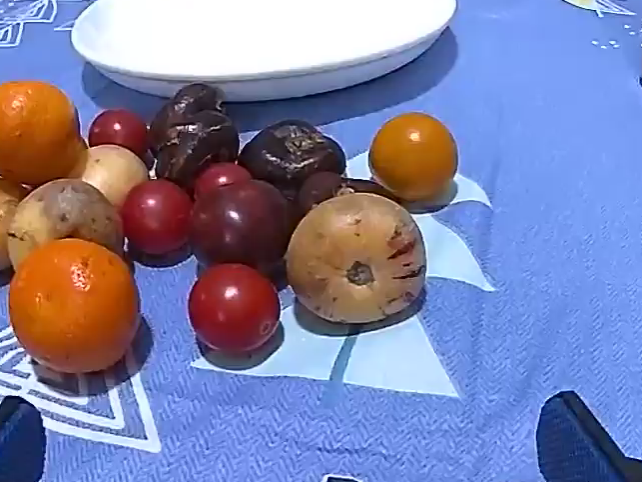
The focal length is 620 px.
The estimated width of the red tomato at x=231, y=301 is three centimetres.
In terms of distance to the camera, between the tan fruit at x=65, y=210 and the white plate the larger belongs to the white plate.
